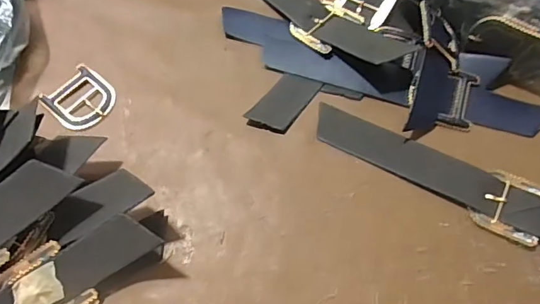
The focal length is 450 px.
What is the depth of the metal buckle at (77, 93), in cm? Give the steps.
Edges: (55, 119), (106, 80)
Real size ≈ 5.1 cm
Size in pixels = √((106 − 55)² + (119 − 80)²) = 64 px
Distance = focal length × real size ÷ size in pixels = 450 × 5.1 ÷ 64 = 35.9 cm
